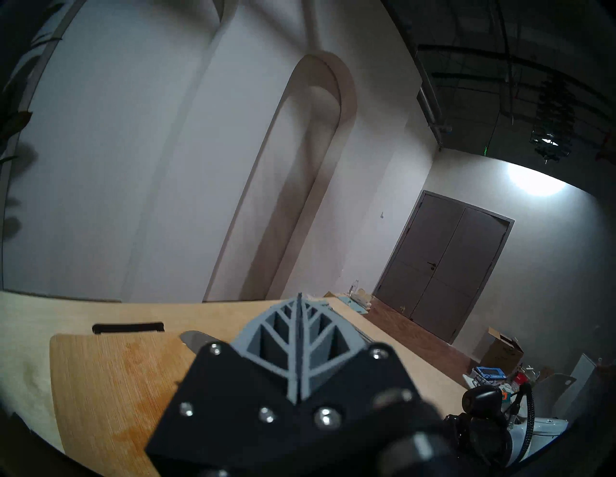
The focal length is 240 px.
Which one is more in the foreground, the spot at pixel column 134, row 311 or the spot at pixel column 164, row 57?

The spot at pixel column 134, row 311

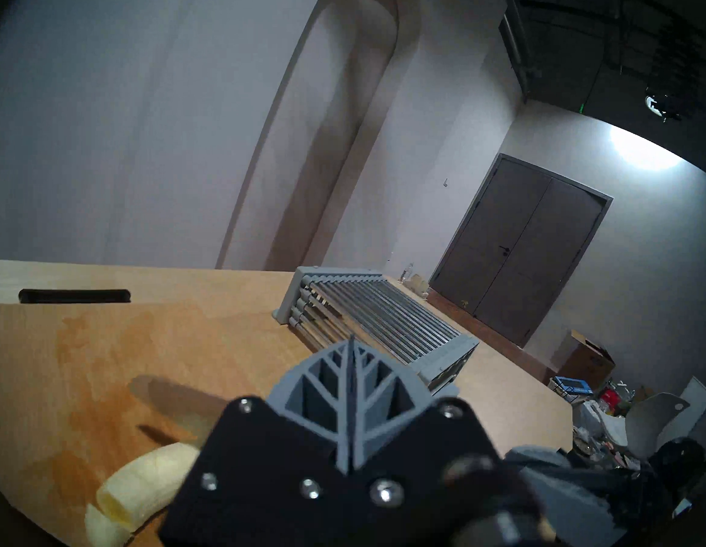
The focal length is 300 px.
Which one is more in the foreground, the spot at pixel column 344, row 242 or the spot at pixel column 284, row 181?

The spot at pixel column 284, row 181

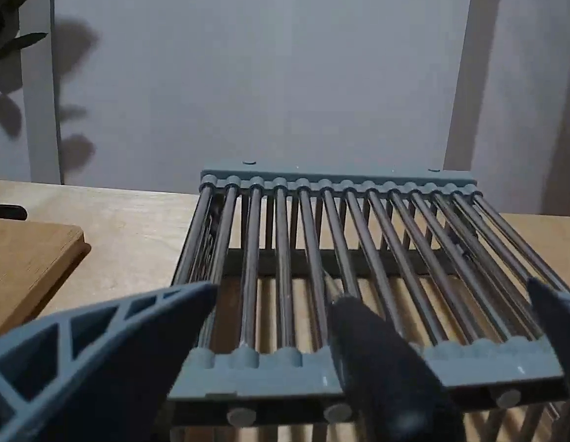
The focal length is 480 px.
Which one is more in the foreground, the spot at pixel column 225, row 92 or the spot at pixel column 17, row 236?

The spot at pixel column 17, row 236

